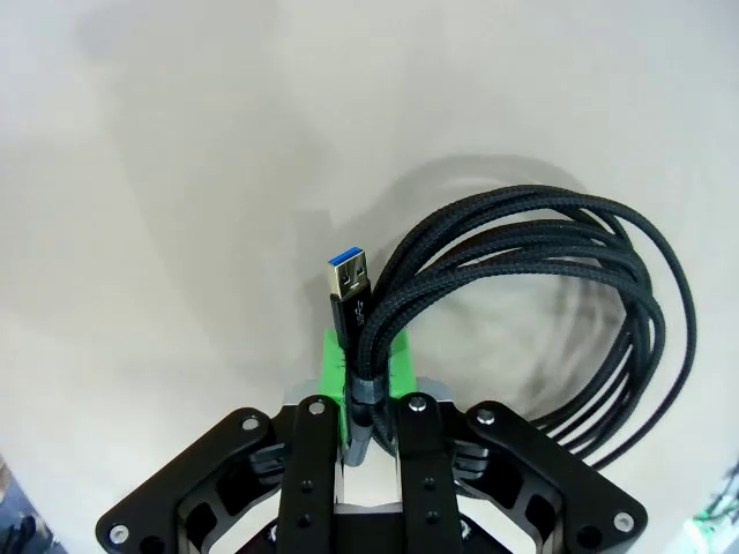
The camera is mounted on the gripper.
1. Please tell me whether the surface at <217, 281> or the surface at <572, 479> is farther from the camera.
My answer is the surface at <217, 281>.
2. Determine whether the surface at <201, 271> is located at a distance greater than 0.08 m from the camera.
Yes
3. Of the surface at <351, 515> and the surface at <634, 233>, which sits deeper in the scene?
Probably the surface at <634, 233>.
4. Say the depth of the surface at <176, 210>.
It's 0.147 m away.
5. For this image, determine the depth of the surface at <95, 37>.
About 0.117 m from the camera.
